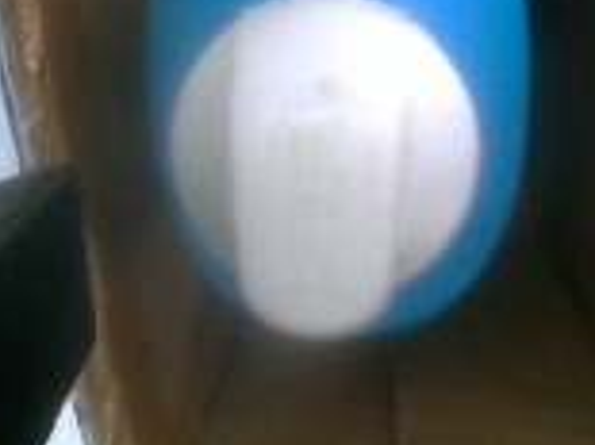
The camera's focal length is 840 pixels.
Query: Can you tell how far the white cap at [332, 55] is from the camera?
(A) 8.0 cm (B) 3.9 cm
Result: A
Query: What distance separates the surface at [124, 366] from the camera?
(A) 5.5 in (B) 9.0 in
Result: A
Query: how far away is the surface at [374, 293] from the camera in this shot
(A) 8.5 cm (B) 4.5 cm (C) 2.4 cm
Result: A
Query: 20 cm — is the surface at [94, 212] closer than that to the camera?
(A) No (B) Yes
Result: B
